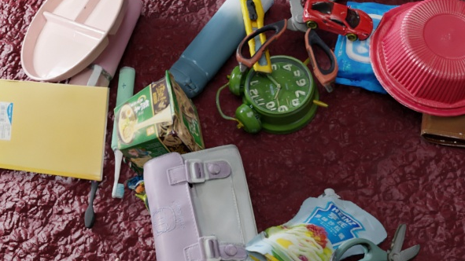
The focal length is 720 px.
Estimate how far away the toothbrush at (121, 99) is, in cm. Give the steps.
Opposite edges: (126, 66), (114, 197)
Real span across the line of sight ≈ 20.8 cm
Span in the image = sqrt((126 - 114)^2 + (197 - 66)^2) = 132 px
Depth = focal length * real span / span in the image = 720 * 20.8 / 132 = 113.5 cm
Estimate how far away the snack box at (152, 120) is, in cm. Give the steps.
Opposite edges: (115, 150), (191, 100)
Real span across the line of sight ≈ 13.7 cm
Span in the image = sqrt((191 - 115)^2 + (150 - 100)^2) = 91 px
Depth = focal length * real span / span in the image = 720 * 13.7 / 91 = 108.4 cm
